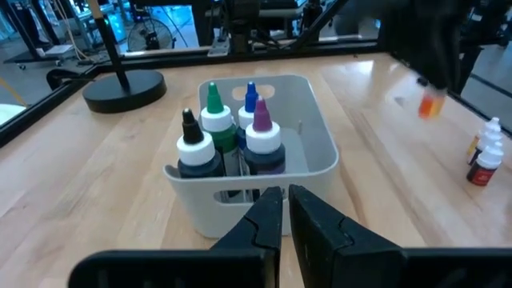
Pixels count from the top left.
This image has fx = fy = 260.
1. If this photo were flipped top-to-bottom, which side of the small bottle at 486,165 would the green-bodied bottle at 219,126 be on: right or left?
left
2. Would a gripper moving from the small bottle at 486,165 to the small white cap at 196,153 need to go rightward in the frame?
no
